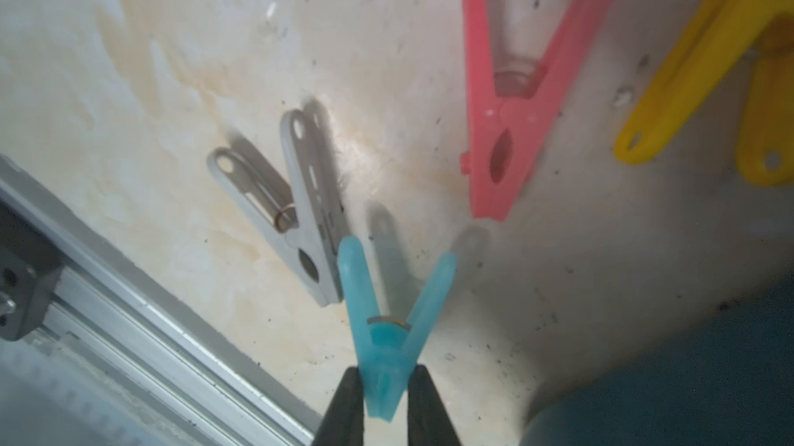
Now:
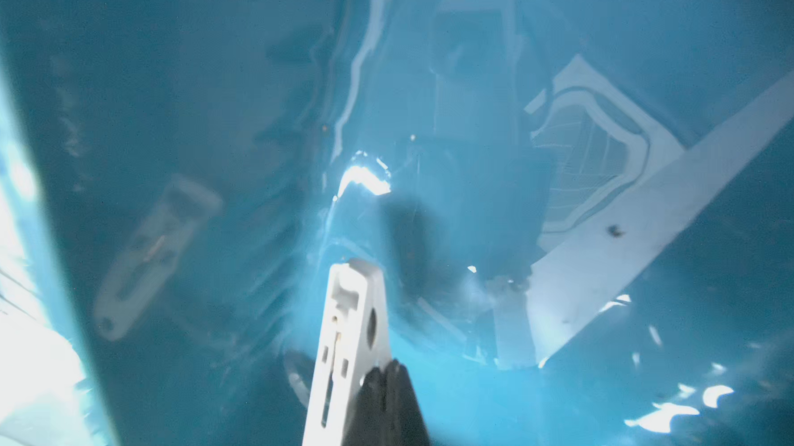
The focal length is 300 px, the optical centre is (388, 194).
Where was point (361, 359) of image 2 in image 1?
moved
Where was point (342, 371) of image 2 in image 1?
moved
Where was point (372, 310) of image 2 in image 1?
moved
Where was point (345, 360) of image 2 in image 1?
moved
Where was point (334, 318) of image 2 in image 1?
moved
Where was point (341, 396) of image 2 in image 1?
moved
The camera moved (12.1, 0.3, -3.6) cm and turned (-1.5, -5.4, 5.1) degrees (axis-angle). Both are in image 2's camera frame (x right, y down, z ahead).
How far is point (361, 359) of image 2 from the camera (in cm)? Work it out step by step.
Match in image 1: it moved, so can't triangulate
Estimated depth: about 8.6 cm
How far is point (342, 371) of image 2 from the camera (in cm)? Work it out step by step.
Match in image 1: it moved, so can't triangulate
Estimated depth: about 8.5 cm
